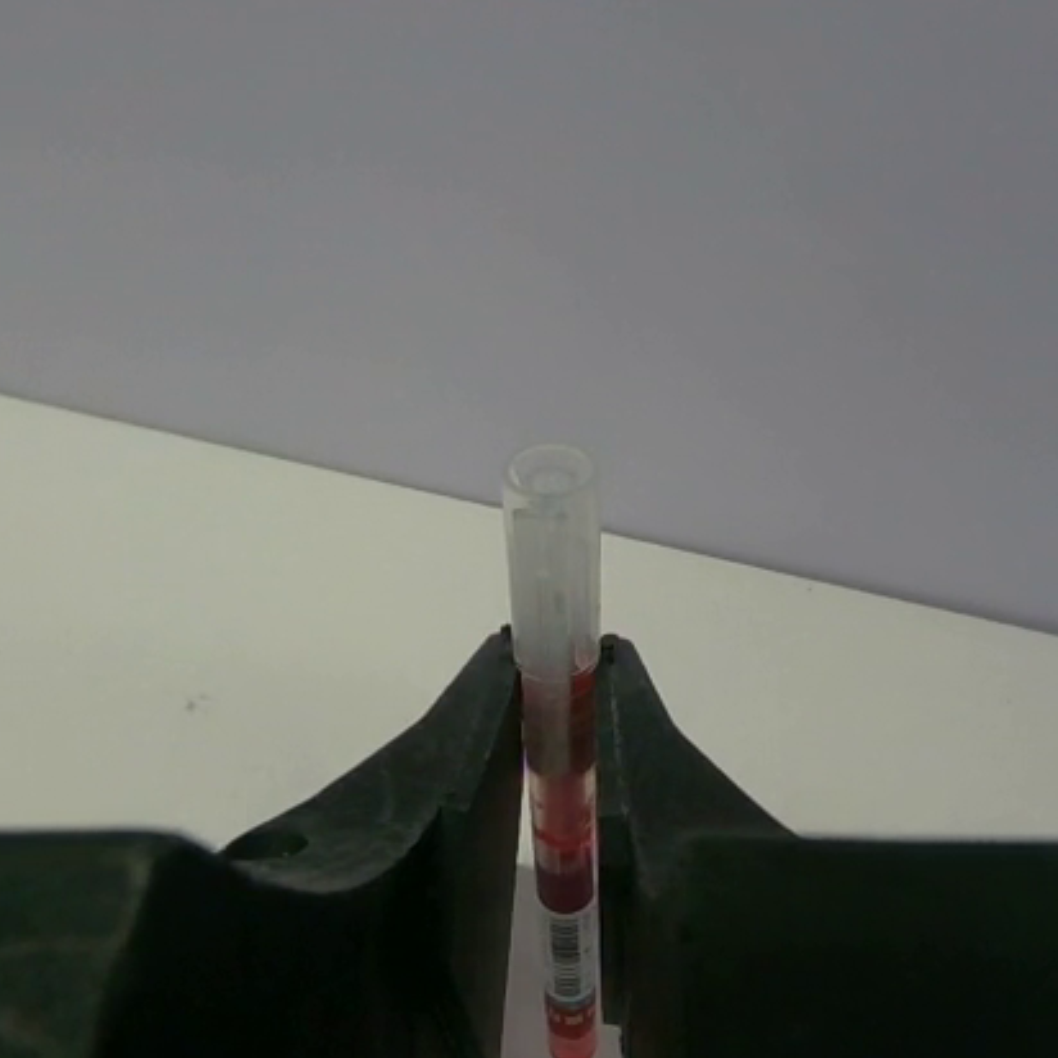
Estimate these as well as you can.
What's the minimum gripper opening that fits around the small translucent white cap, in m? Edge to edge, the small translucent white cap spans 0.010 meters.
